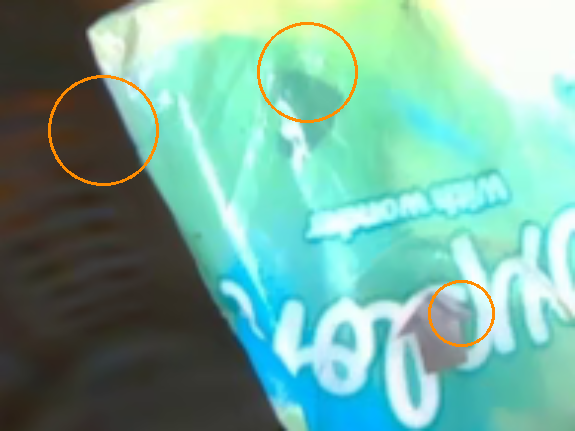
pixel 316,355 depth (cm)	7.4
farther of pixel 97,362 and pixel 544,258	pixel 97,362
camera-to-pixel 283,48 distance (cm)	7.2
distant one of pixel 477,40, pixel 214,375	pixel 214,375
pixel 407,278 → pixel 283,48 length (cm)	2.3
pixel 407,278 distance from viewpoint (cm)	7.2
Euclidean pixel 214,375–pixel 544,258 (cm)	44.9
